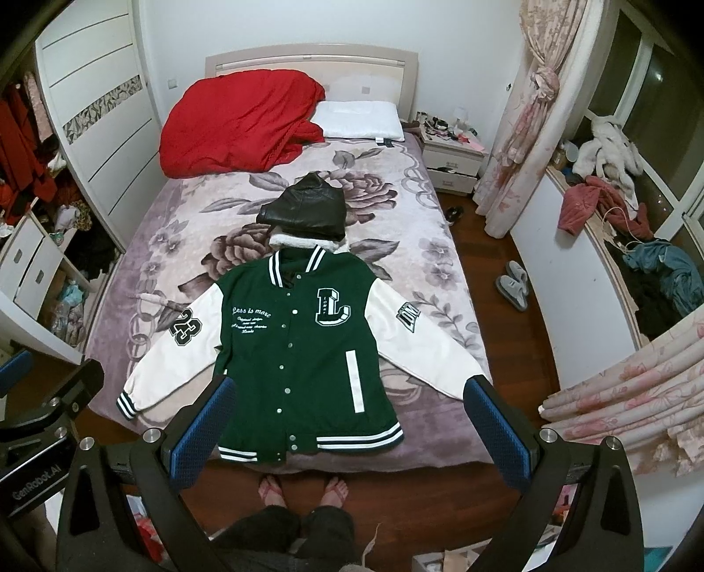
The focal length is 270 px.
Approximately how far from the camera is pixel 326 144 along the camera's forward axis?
122.3 cm

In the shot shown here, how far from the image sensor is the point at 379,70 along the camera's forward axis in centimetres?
117.9

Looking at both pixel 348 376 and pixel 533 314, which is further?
pixel 533 314

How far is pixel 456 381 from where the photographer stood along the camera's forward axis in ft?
2.201

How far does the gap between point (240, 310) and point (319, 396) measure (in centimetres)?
31.6

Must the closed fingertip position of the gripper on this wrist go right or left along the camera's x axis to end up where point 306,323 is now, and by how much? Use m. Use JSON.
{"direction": "left", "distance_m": 0.123}

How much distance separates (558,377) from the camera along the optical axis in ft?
3.476

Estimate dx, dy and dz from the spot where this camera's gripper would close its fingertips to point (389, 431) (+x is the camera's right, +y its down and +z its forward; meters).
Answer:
(0.088, 0.280, 0.462)

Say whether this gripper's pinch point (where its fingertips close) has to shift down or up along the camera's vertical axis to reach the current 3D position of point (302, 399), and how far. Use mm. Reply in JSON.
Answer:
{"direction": "down", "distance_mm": 203}

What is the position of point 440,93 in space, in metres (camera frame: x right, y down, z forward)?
(0.579, -1.347, 1.318)

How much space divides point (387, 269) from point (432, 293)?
0.533 feet

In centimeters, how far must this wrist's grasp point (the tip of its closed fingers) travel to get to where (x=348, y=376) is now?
53.6

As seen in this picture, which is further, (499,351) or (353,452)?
(499,351)

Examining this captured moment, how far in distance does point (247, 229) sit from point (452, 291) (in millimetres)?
741

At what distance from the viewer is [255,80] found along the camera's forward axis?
99.0 centimetres

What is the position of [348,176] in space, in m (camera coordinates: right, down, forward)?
(-0.016, -0.541, 1.105)

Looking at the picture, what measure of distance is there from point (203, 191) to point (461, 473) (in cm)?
166.3

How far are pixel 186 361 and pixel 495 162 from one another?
1.844 m

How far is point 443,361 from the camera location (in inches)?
27.51

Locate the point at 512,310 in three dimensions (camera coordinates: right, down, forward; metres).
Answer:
(0.908, 0.061, 1.338)

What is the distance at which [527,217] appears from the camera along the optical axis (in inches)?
52.23

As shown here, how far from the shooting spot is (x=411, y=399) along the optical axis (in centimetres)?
65.6

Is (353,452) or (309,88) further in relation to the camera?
(309,88)

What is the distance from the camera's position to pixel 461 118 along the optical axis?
4.709 ft

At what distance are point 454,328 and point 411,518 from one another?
78.8 centimetres
